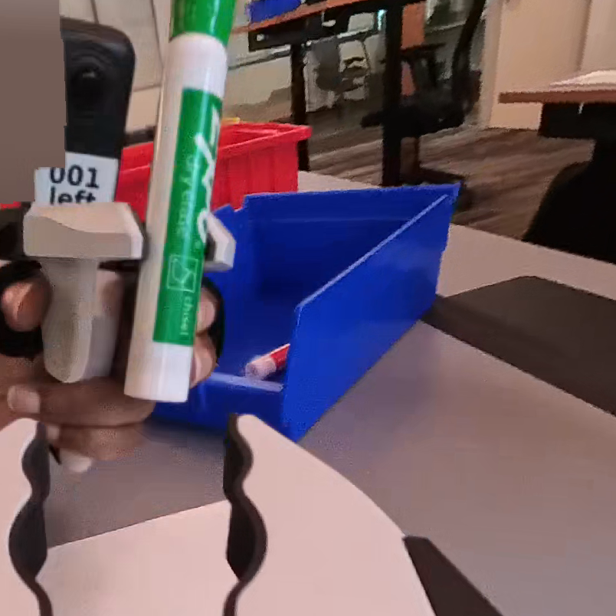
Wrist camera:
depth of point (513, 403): 466 mm
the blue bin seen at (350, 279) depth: 441 mm
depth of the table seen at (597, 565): 315 mm
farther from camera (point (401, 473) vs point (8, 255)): Point (401, 473)
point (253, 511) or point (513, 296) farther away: Point (513, 296)
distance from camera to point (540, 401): 464 mm
